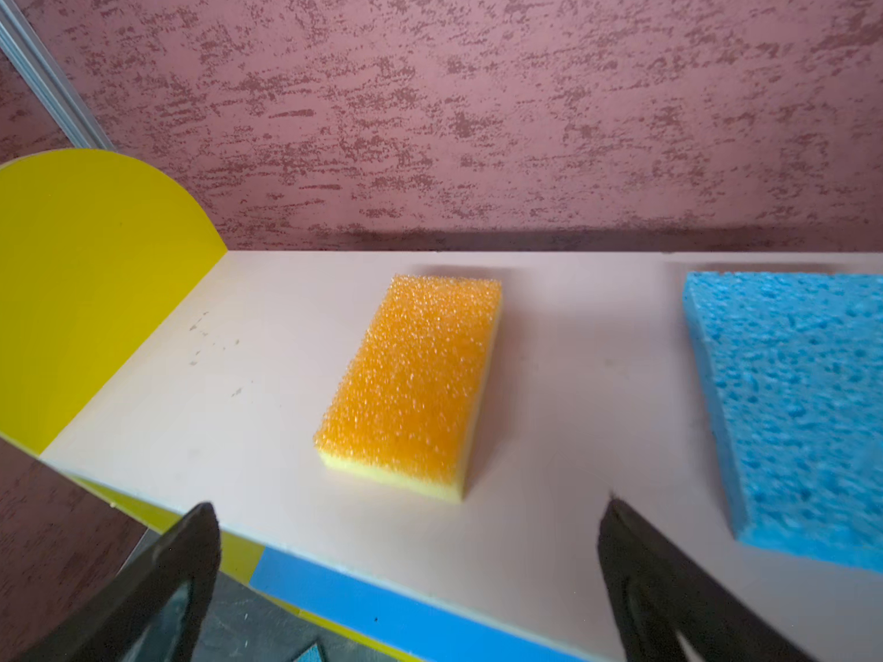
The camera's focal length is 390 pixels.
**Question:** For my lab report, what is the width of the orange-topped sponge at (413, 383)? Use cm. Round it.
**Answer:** 7 cm.

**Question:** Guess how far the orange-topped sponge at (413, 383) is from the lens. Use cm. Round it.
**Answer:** 19 cm.

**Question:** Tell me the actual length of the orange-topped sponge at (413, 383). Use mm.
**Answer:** 116 mm.

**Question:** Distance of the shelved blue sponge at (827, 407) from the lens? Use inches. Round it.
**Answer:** 6 in.

